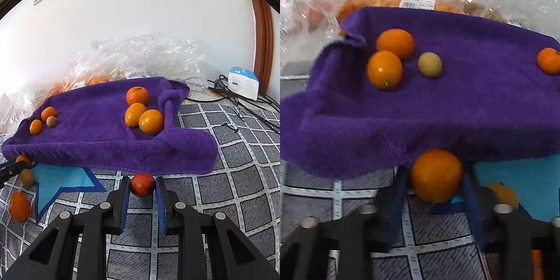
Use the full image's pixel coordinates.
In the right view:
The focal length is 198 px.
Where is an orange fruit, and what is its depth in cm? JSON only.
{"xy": [435, 175], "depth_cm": 10.6}
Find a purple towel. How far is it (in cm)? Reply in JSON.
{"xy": [454, 103], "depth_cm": 17.5}
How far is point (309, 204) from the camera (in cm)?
9.9
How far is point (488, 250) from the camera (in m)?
0.07
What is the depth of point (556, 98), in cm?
21.6
